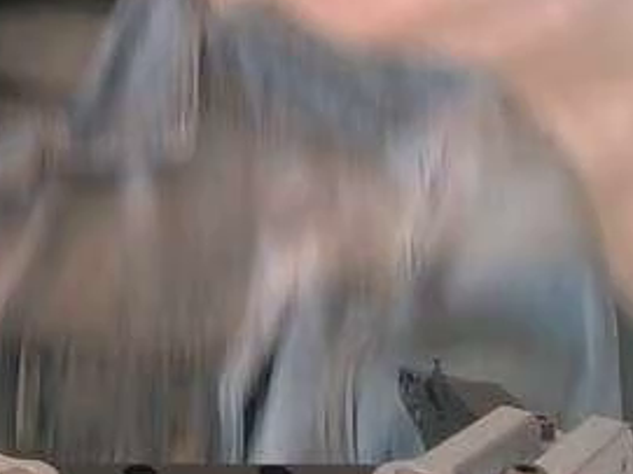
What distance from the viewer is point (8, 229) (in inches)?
16.73

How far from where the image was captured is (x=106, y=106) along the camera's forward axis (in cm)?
46.3

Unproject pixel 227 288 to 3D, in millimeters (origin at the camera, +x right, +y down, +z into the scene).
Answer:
(-41, 23, 415)

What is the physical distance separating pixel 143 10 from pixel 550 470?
16.42 inches

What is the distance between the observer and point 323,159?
1.512ft

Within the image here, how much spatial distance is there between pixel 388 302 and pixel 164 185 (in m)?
0.13

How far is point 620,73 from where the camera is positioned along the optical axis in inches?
21.17

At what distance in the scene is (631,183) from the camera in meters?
0.49

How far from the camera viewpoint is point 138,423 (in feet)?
1.26

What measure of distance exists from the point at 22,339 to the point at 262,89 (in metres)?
0.18

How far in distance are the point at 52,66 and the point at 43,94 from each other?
2.3 cm

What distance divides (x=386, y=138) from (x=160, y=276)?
5.12 inches

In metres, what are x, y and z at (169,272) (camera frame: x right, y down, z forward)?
(-0.068, 0.016, 0.419)

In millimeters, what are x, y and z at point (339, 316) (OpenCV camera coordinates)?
(8, 33, 396)

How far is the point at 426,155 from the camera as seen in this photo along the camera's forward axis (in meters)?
0.45

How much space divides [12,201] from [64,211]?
2.7 centimetres

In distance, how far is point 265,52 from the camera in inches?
19.05

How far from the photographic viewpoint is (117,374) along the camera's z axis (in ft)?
1.29
